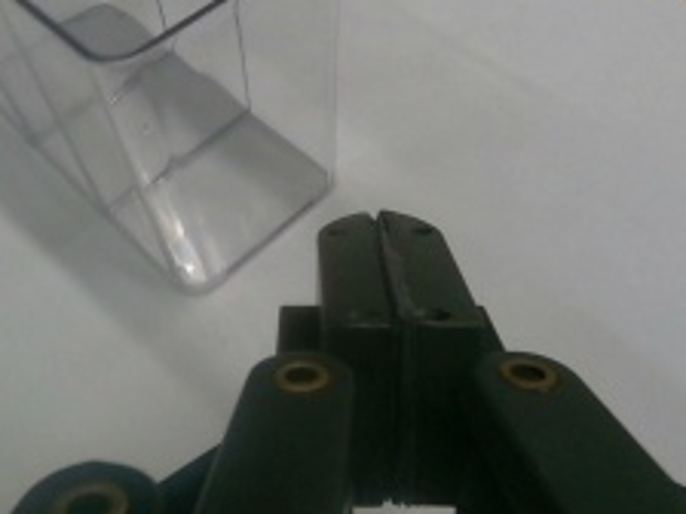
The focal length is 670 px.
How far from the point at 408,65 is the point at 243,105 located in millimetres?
104

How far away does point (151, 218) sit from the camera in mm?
152

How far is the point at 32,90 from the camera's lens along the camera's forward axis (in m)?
0.16

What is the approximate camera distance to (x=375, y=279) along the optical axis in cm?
9.0

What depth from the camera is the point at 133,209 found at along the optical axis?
0.16 m

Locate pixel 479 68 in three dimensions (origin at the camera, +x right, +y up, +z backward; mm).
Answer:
(47, 65, -230)

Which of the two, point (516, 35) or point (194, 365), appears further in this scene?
point (516, 35)

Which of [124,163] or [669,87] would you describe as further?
[669,87]

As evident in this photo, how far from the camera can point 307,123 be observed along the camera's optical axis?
0.17m

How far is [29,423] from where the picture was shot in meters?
0.17

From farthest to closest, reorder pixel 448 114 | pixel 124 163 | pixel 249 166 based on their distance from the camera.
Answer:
pixel 448 114 > pixel 249 166 > pixel 124 163

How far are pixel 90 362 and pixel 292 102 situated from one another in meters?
0.09

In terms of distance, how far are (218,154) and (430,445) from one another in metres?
0.09

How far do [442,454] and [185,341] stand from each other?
111 mm

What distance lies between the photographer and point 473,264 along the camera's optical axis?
0.622 feet

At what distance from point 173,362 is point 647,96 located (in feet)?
0.57

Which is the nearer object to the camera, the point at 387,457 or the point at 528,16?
the point at 387,457

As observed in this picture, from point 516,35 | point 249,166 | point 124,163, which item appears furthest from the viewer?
point 516,35

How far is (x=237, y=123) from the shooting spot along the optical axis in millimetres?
146

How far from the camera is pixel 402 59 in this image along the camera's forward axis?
0.23 meters

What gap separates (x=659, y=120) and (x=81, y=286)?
18.7 centimetres

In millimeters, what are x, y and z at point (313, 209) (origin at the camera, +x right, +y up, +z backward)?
(-9, 14, -200)

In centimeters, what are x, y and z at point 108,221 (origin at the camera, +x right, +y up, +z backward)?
(-7.0, 1.1, -19.6)
